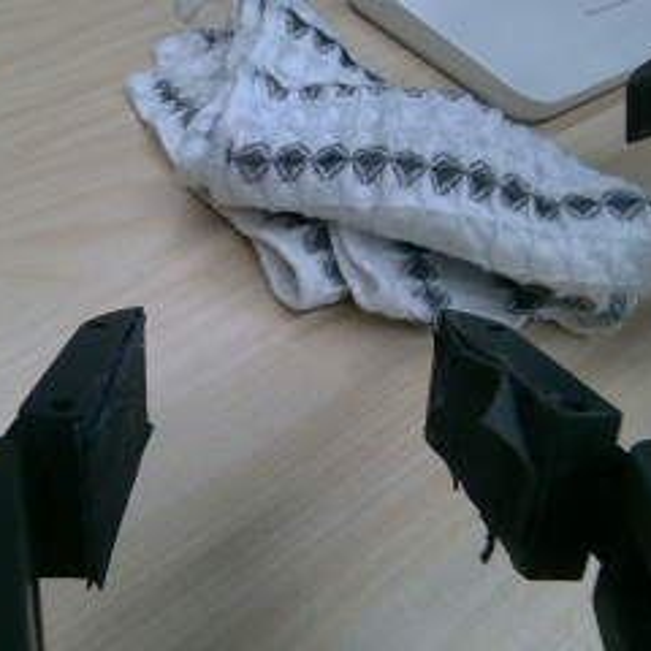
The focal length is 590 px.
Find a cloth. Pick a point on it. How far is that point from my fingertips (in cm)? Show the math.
Where the fingertips would meet: pixel (291, 364), depth ~ 11.4 cm
Cloth: pixel (408, 204), depth ~ 15.4 cm
Forward = object depth - fingertip depth = 15.4 - 11.4 = 4.0 cm
Right of the fingertips ~ 3.4 cm
Down from the fingertips ~ -3.9 cm
Distance = sqrt(forward**2 + right**2 + down**2) = sqrt(4.0**2 + 3.4**2 + (-3.9)**2) = 6.5 cm
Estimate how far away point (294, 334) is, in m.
0.17
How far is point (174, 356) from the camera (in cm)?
15.9
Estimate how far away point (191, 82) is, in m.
0.23
